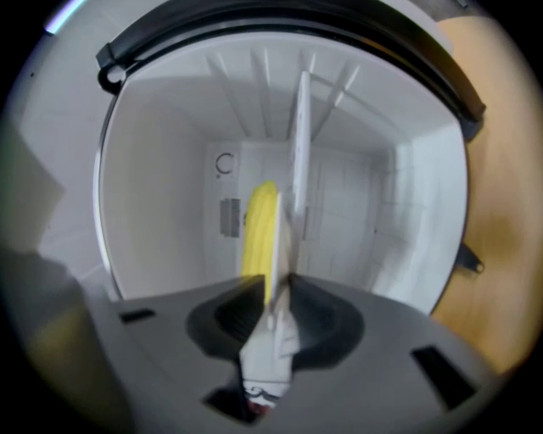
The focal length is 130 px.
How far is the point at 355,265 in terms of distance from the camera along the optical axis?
0.873 feet

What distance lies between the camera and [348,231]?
0.844 ft

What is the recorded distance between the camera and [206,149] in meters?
0.240

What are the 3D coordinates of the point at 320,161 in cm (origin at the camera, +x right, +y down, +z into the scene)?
(9.6, -10.8, 24.1)

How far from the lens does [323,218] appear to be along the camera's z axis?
0.838 ft

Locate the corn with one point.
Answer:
(259, 230)

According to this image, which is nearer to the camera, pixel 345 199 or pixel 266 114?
pixel 266 114

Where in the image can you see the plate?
(299, 153)

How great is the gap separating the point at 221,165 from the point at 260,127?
0.116 metres

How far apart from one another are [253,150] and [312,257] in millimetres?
260

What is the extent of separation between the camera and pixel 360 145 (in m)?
0.192

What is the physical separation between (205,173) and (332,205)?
0.906 ft

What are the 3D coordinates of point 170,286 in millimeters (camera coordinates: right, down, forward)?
(-161, 113, 154)

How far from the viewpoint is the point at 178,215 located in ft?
0.602

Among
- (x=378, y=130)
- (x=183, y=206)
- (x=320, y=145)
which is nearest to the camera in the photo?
(x=378, y=130)

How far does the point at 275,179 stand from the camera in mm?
250

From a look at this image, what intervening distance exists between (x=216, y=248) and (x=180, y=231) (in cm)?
10.2

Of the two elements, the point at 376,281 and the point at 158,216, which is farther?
the point at 376,281

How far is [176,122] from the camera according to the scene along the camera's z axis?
0.137 meters
